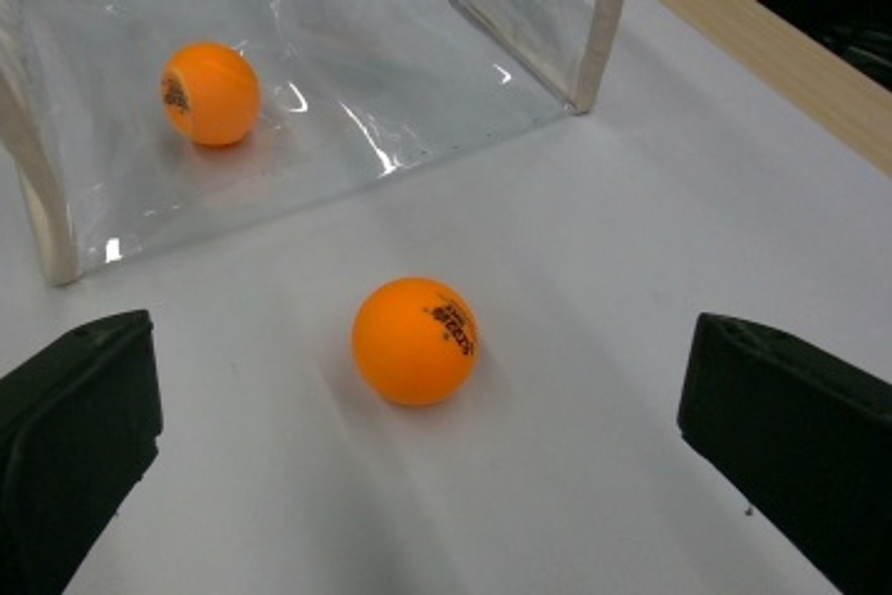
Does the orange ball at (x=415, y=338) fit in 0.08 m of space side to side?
yes
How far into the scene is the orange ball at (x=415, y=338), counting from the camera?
approx. 0.152 m
